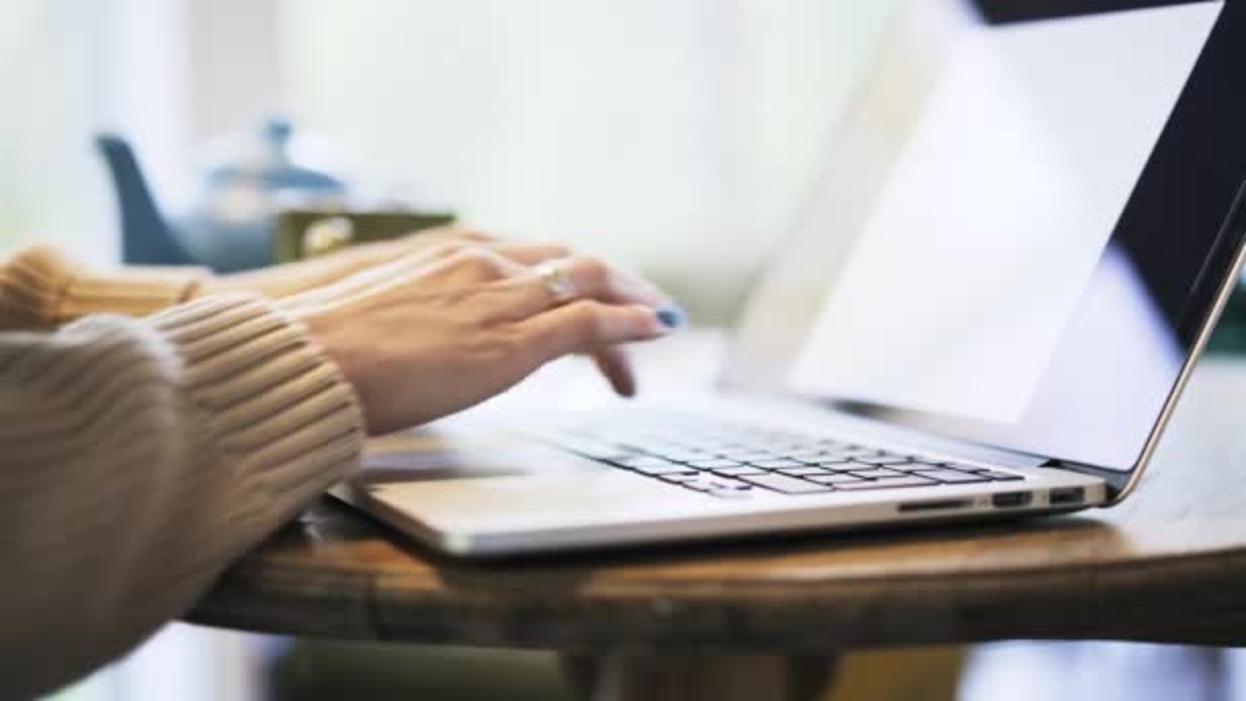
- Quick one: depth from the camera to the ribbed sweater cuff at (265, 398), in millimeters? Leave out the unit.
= 668
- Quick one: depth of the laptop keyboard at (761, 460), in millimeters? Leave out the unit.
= 727
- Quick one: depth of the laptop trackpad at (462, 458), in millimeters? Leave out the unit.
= 764
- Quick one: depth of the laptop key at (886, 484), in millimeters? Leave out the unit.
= 674
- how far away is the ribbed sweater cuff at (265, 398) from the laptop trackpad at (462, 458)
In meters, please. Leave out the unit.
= 0.116
